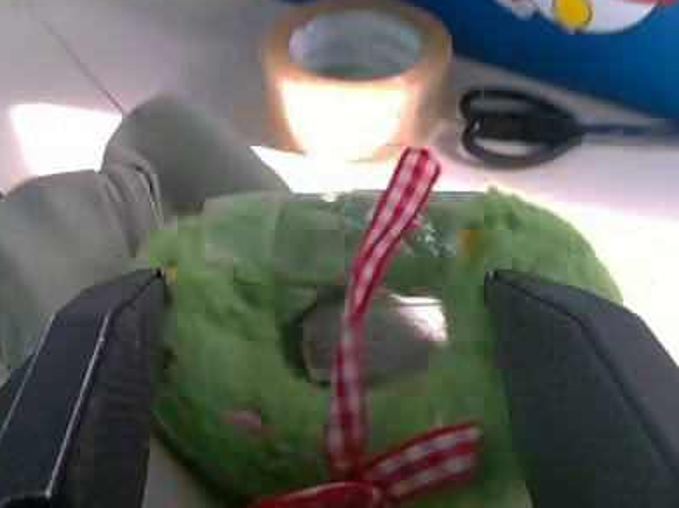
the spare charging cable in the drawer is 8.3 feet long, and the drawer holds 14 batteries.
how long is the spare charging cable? 8.3 feet
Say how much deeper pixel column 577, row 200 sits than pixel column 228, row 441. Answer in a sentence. Measured from the camera, pixel column 577, row 200 sits behind pixel column 228, row 441 by 10.4 in.
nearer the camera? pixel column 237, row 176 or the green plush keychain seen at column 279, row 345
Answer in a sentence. Checking pixel column 237, row 176 against the green plush keychain seen at column 279, row 345, the one with less depth is the green plush keychain seen at column 279, row 345.
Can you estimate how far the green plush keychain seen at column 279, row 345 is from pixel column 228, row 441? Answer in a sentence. The distance from pixel column 228, row 441 to the green plush keychain seen at column 279, row 345 is 0.7 in.
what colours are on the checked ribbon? the ribbon is red and white.
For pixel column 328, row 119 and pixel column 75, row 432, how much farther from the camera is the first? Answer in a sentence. The offset in depth of pixel column 328, row 119 relative to pixel column 75, row 432 is 12.0 in.
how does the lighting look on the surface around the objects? it's uneven, with some patches so bright they're washed out.
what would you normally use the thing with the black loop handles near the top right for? cutting things
